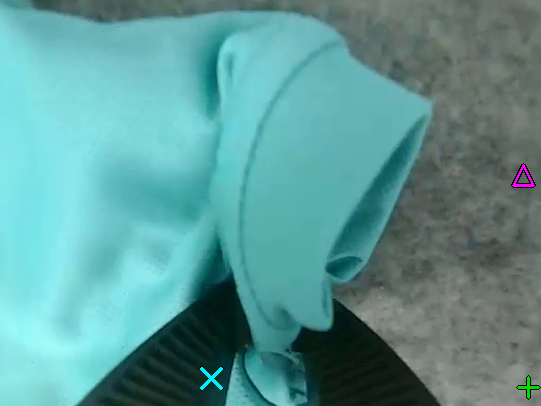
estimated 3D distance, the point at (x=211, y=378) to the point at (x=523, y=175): 0.078 m
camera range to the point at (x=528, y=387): 0.122 m
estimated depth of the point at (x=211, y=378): 0.094 m
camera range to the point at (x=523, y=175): 0.098 m
